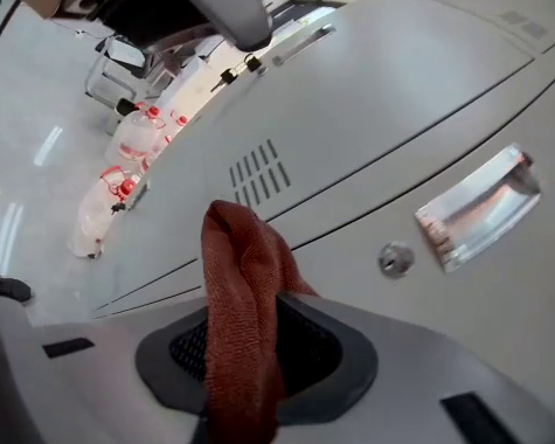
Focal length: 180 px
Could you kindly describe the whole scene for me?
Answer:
The view is tilted, with a row of light grey metal cabinets running diagonally across it and a shiny floor at the left. A reddish-brown cloth is held in the gripper at the bottom. Further back, clear plastic containers with red tops stand near the cabinets, with other items behind them.
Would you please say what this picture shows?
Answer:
A gripper holds a reddish-brown cloth in front of light grey metal cabinets, seen at a tilted angle.
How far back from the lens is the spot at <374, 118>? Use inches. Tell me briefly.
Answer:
Estimated at 4.9 in.
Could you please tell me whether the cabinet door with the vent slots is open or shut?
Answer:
It looks shut.
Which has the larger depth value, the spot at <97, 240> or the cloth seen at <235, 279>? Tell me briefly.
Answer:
Probably the spot at <97, 240>.
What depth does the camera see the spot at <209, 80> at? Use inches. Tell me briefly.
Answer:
I'd estimate 38.5 in.
